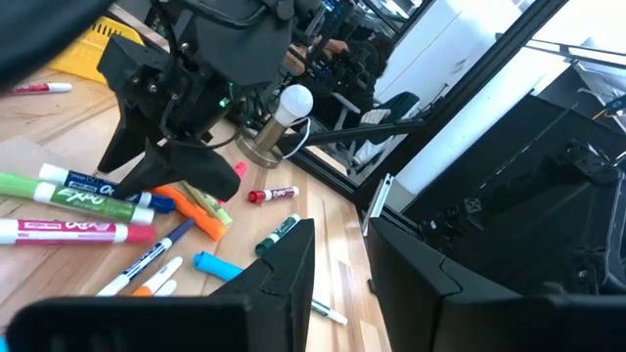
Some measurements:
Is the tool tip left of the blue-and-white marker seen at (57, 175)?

no

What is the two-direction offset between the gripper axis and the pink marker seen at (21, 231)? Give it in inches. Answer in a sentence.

To line the gripper up with the pink marker seen at (21, 231) in its own frame, it should move 8.9 inches to the left and 2.3 inches down.

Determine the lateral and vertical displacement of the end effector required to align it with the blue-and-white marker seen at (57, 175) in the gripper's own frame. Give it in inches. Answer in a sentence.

The alignment correction needed for the blue-and-white marker seen at (57, 175) in the tool frame is 9.4 inches to the left and 1.4 inches down.

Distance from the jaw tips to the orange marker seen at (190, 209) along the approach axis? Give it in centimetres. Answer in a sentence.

The orange marker seen at (190, 209) lies ahead of the gripper tips, along the gripper axis, by 23.6 centimetres.

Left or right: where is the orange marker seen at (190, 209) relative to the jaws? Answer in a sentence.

To line up with the orange marker seen at (190, 209), the gripper must shift left.

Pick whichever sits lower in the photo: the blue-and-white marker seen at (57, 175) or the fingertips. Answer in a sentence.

The fingertips are lower in the photo.

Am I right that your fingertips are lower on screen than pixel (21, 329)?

No.

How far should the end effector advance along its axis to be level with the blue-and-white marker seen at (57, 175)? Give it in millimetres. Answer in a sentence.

The forward distance from the fingertips along the approach axis to the blue-and-white marker seen at (57, 175) is 165 millimetres.

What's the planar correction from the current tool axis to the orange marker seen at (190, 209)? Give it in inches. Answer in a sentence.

The in-plane displacement from the gripper axis to the orange marker seen at (190, 209) amounts to 6.1 inches to the left and 4.1 inches down.

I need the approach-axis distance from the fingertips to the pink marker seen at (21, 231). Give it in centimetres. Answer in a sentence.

Projected onto the approach axis, the distance from the fingertips to the pink marker seen at (21, 231) comes to 10.5 centimetres.

